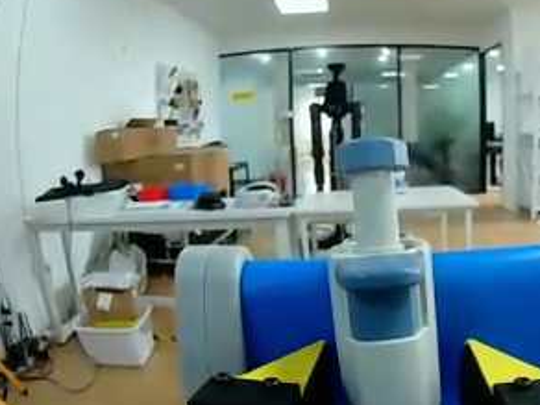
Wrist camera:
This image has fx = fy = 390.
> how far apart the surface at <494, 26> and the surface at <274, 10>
2.91 meters
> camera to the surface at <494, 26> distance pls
4.19 meters
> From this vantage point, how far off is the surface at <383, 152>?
0.08 meters
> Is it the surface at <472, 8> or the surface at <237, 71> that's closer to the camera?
The surface at <472, 8>
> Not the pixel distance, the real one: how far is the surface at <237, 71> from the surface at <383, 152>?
6.20 meters
